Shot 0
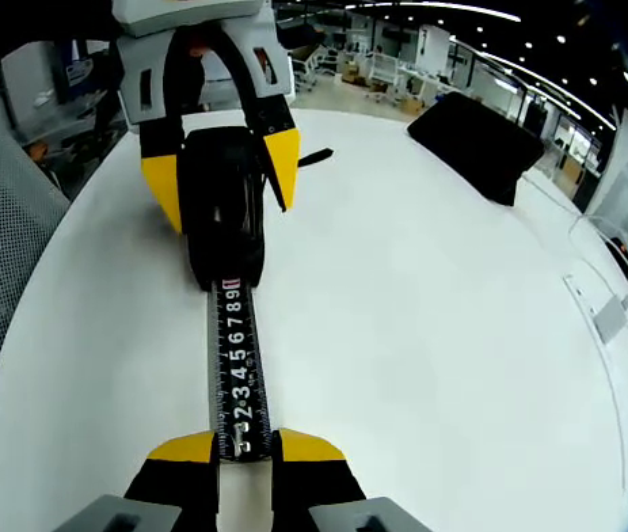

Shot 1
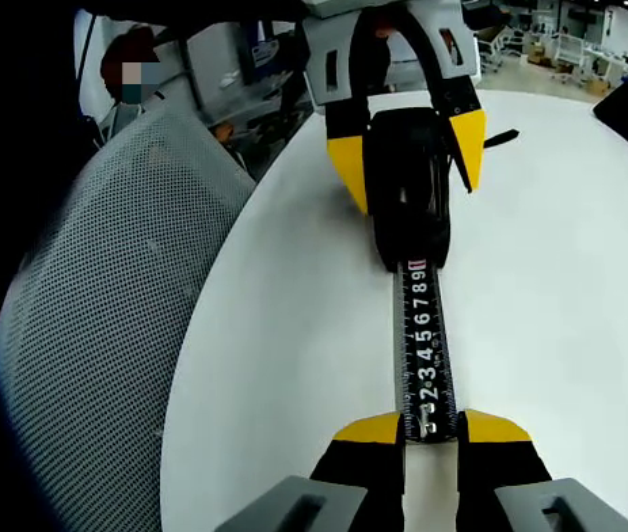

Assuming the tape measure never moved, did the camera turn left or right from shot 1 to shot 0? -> right
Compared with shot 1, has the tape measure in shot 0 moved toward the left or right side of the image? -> left
